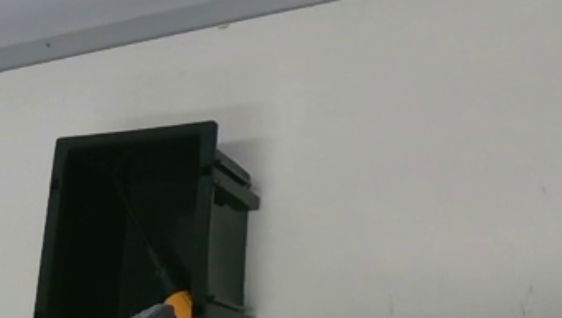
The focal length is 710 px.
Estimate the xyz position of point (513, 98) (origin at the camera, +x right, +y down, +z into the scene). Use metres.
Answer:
(0.163, -0.044, 0.488)

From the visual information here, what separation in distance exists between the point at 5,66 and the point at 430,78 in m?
0.380

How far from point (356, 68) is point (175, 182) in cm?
16.0

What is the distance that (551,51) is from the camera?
0.490 metres

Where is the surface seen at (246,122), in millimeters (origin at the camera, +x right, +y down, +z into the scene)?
(-24, -27, 560)

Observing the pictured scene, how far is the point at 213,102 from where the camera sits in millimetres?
578

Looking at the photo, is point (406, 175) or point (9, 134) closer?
point (406, 175)

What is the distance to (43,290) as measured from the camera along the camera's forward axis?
0.480m

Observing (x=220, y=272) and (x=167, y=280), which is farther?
(x=167, y=280)

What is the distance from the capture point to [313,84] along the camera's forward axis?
0.550 metres

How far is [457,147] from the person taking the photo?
1.609 feet

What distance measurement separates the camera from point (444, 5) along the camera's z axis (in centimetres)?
53.4

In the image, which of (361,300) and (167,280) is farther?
(167,280)

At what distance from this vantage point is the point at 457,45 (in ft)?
1.701

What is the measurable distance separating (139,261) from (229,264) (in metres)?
0.092

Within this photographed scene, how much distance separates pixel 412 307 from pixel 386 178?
9.4 cm

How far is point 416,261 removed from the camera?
1.551 ft
